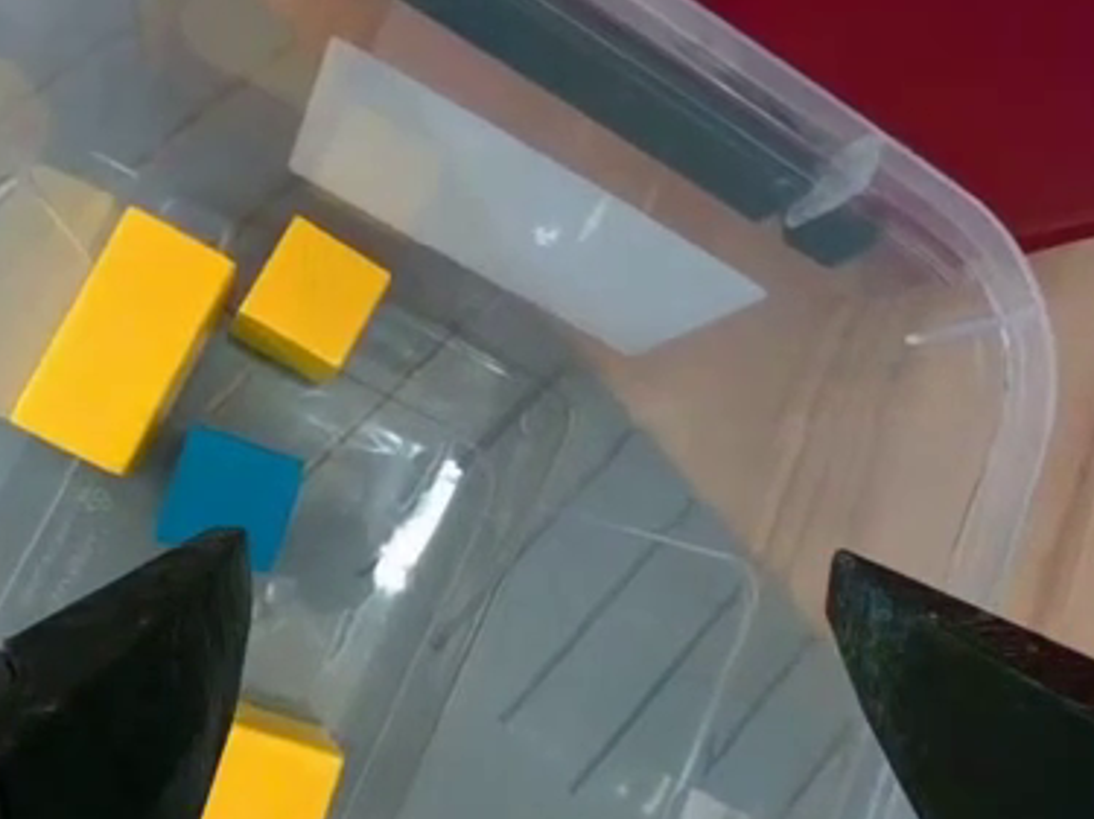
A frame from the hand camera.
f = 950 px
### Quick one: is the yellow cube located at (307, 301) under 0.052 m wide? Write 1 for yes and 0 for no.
1

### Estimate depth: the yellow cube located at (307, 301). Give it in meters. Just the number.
0.25

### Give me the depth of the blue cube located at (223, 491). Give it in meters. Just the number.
0.25

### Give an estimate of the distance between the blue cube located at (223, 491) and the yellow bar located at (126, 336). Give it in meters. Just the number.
0.05

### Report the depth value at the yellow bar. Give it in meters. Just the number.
0.23

